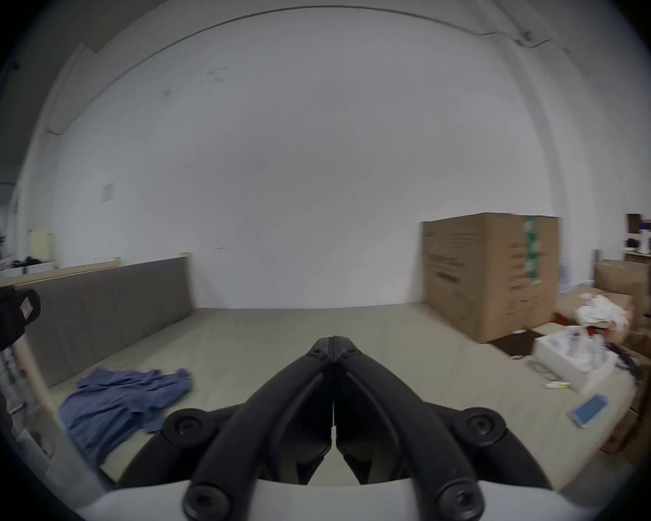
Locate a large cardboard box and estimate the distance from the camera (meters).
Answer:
(492, 271), 0.596 meters

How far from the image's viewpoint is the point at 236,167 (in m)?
1.181

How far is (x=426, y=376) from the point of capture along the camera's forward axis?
51.5 centimetres

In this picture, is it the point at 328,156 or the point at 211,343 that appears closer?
the point at 211,343

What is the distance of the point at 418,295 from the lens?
122.3cm

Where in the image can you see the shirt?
(120,404)

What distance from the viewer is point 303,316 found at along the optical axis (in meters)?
1.113

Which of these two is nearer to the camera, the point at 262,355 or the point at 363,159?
the point at 262,355

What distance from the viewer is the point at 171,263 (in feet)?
3.421

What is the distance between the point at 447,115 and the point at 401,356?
152.9 centimetres

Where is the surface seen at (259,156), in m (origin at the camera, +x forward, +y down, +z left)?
(1.169, -0.644, 0.412)

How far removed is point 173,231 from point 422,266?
1.697 meters

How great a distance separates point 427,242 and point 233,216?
1.178m

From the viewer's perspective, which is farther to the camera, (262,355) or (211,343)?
(211,343)

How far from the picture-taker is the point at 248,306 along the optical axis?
127.4 centimetres

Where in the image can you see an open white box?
[564, 359]

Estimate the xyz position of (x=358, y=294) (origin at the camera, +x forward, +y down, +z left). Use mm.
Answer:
(1235, 203, -193)

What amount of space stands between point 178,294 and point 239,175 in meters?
0.822

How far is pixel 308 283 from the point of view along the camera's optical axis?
1.240 metres

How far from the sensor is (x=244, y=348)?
0.754 m
